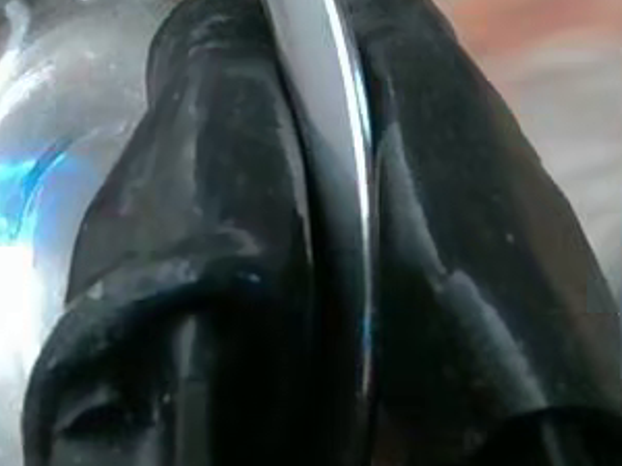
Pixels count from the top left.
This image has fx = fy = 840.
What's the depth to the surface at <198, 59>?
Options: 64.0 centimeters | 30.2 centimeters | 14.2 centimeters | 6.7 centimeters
6.7 centimeters
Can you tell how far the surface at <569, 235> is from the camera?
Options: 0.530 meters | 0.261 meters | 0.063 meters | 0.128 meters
0.063 meters
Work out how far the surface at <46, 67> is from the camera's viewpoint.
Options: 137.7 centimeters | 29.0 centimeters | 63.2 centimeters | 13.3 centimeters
13.3 centimeters
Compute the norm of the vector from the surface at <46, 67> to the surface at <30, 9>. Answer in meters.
0.010 meters.
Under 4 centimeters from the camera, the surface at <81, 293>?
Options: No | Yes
No
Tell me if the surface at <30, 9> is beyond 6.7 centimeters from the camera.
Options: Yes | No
Yes
